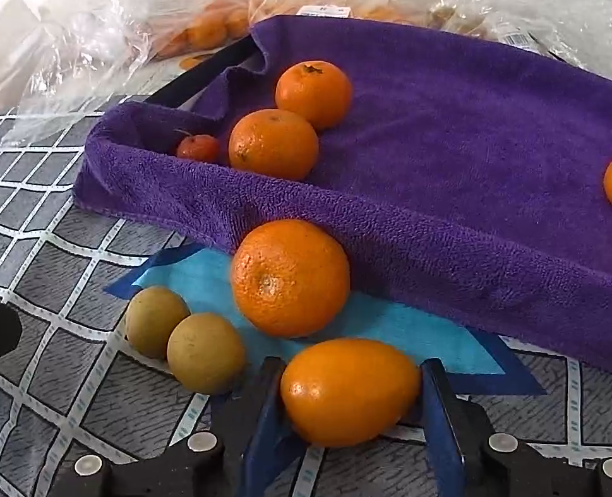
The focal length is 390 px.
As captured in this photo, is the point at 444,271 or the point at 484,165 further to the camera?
the point at 484,165

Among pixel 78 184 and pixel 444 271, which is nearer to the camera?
pixel 444 271

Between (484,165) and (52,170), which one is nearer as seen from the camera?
(484,165)

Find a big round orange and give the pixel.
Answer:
(288, 276)

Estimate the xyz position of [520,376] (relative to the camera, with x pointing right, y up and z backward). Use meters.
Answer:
(0.073, -0.044, -0.114)

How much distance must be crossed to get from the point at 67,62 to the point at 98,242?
25.1cm

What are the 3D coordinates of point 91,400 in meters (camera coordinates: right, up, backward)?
(-0.081, -0.054, -0.121)

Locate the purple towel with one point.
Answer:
(471,167)

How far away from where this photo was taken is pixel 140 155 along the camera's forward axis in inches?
6.17

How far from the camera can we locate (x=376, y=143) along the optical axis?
0.199 meters

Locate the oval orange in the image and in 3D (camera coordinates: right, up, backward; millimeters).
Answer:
[349, 389], at (11, -36, -95)

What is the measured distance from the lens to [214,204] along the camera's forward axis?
14.8 cm

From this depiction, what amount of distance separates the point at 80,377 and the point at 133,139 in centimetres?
12.3

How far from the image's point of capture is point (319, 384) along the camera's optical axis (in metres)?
0.096

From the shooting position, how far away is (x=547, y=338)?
11.4 centimetres

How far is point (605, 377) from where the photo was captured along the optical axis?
0.106m

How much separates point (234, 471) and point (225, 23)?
41.3cm

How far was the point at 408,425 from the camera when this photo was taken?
0.359ft

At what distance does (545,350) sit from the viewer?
0.118 m

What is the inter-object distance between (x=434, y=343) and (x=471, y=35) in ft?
0.833
